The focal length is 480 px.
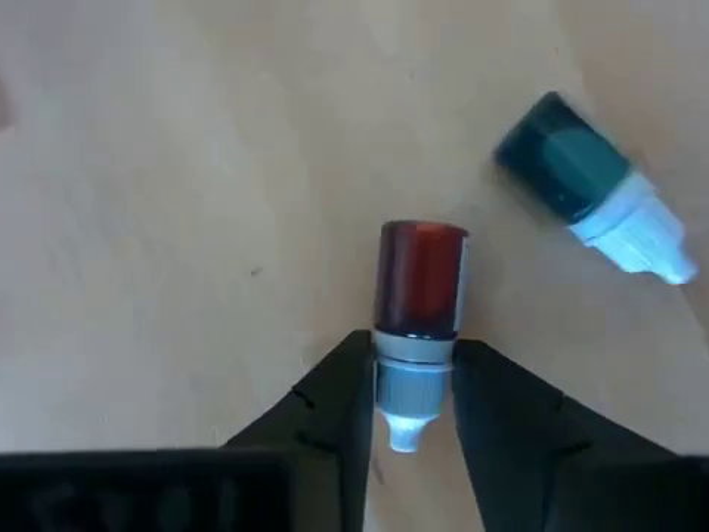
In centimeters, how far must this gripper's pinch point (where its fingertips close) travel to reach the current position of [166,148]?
7.4

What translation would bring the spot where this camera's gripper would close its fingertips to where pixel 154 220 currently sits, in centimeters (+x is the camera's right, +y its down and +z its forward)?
(-5.9, -3.0, 0.0)

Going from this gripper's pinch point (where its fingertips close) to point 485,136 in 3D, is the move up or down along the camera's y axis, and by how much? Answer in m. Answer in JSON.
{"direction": "up", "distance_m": 0.048}

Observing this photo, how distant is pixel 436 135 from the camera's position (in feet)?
0.344

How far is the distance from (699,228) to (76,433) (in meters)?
0.141

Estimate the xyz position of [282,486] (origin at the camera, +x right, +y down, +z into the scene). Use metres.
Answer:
(-0.005, 0.016, 0.035)

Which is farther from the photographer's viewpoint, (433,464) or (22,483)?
(433,464)

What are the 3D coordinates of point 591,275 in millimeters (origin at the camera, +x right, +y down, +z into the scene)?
(50, 2, 98)

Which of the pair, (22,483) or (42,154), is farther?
(42,154)

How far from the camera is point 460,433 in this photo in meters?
0.097

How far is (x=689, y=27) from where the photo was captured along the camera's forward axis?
0.101m

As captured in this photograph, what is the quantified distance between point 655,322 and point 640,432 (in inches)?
0.88

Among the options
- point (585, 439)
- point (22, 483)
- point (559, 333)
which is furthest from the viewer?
point (559, 333)

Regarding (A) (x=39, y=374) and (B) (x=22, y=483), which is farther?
(A) (x=39, y=374)

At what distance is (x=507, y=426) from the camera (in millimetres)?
73

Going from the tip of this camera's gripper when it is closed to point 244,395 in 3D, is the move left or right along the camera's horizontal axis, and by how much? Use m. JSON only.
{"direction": "left", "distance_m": 0.038}

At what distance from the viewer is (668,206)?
0.098 m

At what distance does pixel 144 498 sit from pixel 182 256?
0.078 m

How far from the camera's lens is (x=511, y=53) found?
105mm

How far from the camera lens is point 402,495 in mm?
98

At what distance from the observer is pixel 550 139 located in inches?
3.43

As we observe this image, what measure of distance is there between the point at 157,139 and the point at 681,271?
0.373 ft

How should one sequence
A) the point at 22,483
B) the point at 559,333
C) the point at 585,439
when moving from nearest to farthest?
the point at 22,483 < the point at 585,439 < the point at 559,333

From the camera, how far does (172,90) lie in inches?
4.40

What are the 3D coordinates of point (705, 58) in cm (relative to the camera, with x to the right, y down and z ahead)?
(7.6, -4.5, 10.0)

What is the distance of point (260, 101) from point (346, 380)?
2.64 inches

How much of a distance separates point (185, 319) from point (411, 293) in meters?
0.051
